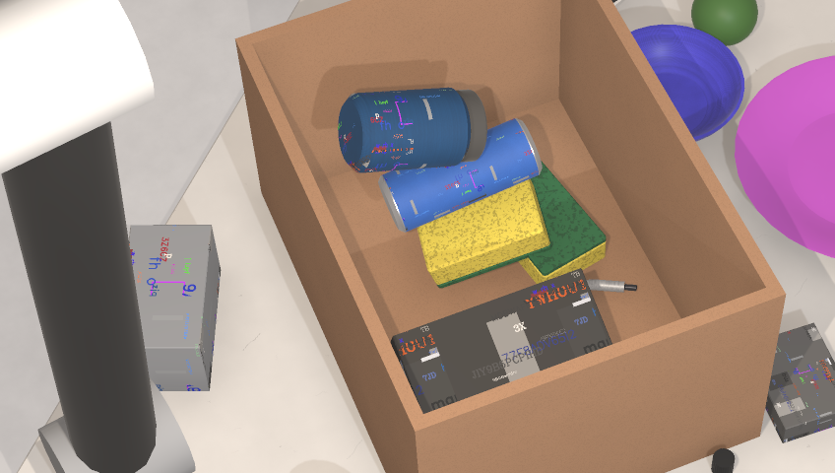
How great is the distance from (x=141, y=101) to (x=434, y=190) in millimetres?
771

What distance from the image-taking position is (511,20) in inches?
75.34

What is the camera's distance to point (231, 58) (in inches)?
116.39

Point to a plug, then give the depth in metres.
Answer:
(610, 286), 1.906 metres

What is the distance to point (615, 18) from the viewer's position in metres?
1.805

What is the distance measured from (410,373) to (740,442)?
0.937 ft

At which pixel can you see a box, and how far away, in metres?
(176, 302), 1.843 metres

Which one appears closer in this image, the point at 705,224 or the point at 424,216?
the point at 705,224

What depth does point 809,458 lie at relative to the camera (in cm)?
181.8

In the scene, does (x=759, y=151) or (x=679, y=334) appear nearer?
(x=679, y=334)

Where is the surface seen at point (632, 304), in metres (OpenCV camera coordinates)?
(0.186, 0.058, 1.905)

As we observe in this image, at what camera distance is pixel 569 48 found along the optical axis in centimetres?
194.4

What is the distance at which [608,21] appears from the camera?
5.930 feet

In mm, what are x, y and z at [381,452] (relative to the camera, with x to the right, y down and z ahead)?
(-30, 178, 1808)

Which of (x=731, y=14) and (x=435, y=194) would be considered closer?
(x=435, y=194)

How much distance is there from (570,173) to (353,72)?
0.766 ft

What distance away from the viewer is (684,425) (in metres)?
1.759

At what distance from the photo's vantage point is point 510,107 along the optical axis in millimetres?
2016

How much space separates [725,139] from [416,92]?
0.342m
